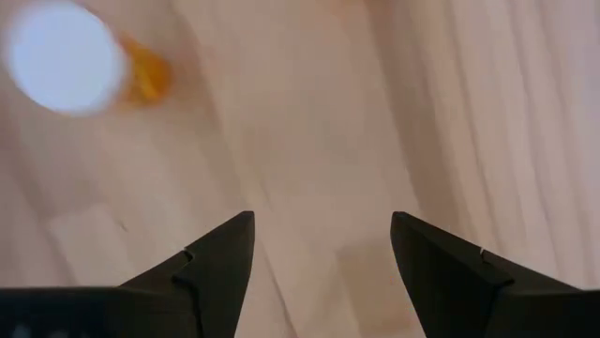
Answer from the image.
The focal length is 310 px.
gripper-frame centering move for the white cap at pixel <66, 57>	0.107 meters left and 0.056 meters up
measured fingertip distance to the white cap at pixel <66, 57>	0.127 meters
